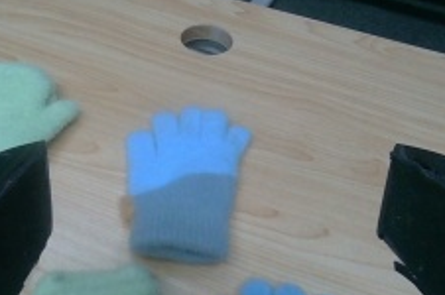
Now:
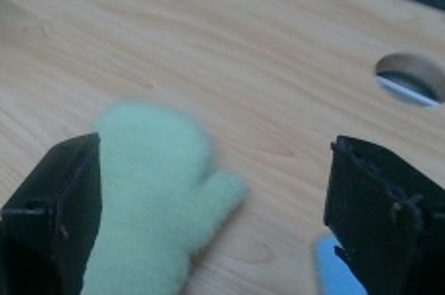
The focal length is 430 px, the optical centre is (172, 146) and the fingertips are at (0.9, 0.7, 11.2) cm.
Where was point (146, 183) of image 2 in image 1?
[5, 108]
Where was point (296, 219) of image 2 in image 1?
[114, 126]
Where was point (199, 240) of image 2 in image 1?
[42, 138]
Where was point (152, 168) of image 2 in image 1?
[9, 98]
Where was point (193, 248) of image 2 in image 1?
[38, 143]
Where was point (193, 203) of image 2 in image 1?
[38, 117]
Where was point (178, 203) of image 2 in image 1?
[27, 117]
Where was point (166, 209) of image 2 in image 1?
[18, 121]
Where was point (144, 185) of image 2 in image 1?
[4, 110]
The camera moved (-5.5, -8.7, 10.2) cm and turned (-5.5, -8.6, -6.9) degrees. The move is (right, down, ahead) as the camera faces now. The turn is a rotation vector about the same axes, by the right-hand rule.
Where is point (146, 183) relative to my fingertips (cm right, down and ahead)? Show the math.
Same point in image 1: (5, 108)
Lens distortion: small
Corrected for the turn = (5, 108) rotated by (5.5, 8.6, 6.9) degrees = (82, 53)
Disparity in y = 53 - 183 = -130 px
Pixels from centre = 53 - 146 = -93 px
Depth = (focal length * move down - pixels from centre * move ahead) / disparity = (430 * (-8.7) - (-93) * 10.2) / (-130) = (-3741 - (-948.6)) / (-130) = -2792.4 / (-130) = 21.5 cm
Right of the camera = (x - centre x) * depth / focal length = (146 - 172) * 21.5 / 430 = -1.3 cm
Down from the camera = (y - centre y) * depth / focal length = (183 - 146) * 21.5 / 430 = 1.9 cm
Offset = (right, down, depth) - fingertips = (-1.3, 1.9, 21.5) - (0.9, 0.7, 11.2) = (-2.2, 1.2, 10.3) cm
Is that point where the fingertips would close? no
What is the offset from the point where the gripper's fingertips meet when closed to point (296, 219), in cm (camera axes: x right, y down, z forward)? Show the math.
Same point in image 1: (114, 126)
Lens distortion: small
Corrected for the turn = (114, 126) rotated by (5.5, 8.6, 6.9) degrees = (184, 82)
Disparity in y = 82 - 219 = -137 px
Pixels from centre = 82 - 146 = -64 px
Depth = (focal length * move down - pixels from centre * move ahead) / disparity = (430 * (-8.7) - (-64) * 10.2) / (-137) = (-3741 - (-652.8)) / (-137) = -3088.2 / (-137) = 22.5 cm
Right of the camera = (x - centre x) * depth / focal length = (296 - 172) * 22.5 / 430 = 6.5 cm
Down from the camera = (y - centre y) * depth / focal length = (219 - 146) * 22.5 / 430 = 3.8 cm
Offset = (right, down, depth) - fingertips = (6.5, 3.8, 22.5) - (0.9, 0.7, 11.2) = (5.6, 3.1, 11.3) cm
Is that point where the fingertips would close? no
